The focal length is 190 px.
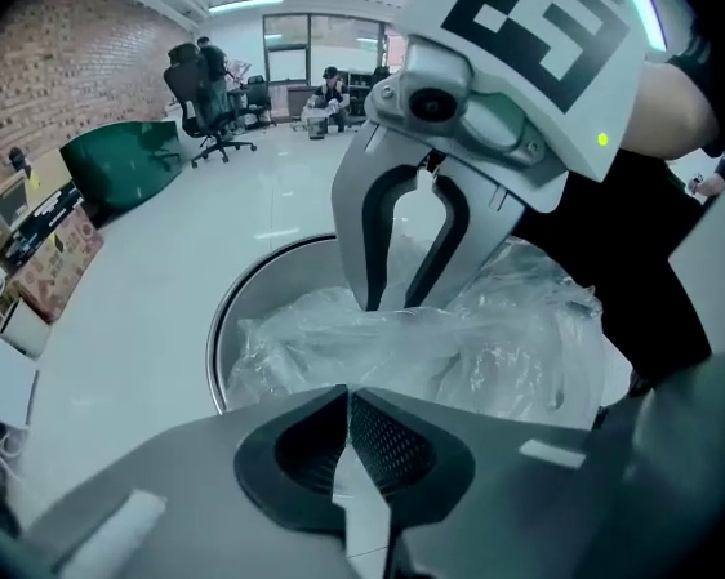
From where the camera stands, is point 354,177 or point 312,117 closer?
point 354,177

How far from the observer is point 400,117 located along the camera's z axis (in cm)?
7.6

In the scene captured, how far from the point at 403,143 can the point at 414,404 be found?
0.413 feet

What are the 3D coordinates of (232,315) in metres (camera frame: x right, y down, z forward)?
(-0.122, 0.024, 0.160)

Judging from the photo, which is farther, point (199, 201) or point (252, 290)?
point (199, 201)

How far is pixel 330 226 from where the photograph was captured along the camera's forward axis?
0.746 metres

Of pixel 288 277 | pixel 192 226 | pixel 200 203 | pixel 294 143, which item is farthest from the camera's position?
pixel 294 143

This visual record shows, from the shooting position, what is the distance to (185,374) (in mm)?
332

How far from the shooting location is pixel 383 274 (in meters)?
0.129

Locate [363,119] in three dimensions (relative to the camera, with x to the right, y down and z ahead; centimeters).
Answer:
(6.9, -307.1, 287.5)

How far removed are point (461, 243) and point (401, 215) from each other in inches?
33.00

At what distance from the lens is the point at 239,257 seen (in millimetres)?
594

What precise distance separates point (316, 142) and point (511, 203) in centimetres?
244.2

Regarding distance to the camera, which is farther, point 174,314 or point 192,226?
point 192,226

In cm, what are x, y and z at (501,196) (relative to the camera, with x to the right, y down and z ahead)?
(6.9, -4.6, 8.1)

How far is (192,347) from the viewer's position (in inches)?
14.86

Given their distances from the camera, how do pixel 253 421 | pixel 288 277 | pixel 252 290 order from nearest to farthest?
pixel 253 421 → pixel 252 290 → pixel 288 277

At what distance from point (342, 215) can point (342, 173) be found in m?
0.024

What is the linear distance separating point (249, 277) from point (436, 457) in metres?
0.203

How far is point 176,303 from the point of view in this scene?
445mm

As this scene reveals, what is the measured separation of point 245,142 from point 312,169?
3.797 feet

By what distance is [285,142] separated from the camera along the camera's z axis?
1841 millimetres

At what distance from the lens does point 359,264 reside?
11.9 centimetres
